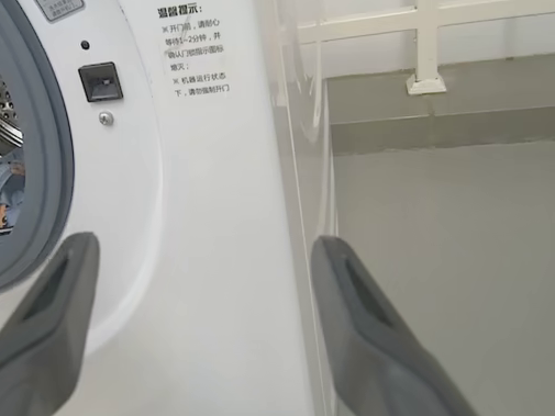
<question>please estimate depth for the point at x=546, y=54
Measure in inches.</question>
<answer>Roughly 42.4 in.</answer>
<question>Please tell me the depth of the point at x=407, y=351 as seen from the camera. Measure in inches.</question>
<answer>Maybe 3.0 in.</answer>
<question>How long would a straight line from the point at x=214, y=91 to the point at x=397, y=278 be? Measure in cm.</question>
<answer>Around 55.9 cm, point to point.</answer>
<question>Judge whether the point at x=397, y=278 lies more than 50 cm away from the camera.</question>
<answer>yes</answer>
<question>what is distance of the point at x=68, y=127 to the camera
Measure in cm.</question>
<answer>Maybe 29.9 cm.</answer>
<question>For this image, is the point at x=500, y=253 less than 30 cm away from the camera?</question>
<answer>no</answer>
